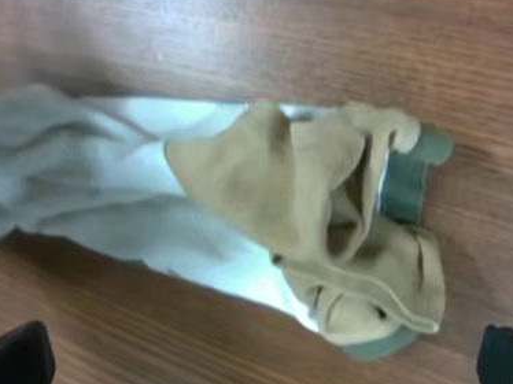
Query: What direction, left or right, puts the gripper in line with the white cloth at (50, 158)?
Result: left
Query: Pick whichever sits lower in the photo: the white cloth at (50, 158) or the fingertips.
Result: the fingertips
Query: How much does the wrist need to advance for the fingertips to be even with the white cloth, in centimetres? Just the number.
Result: 14.2
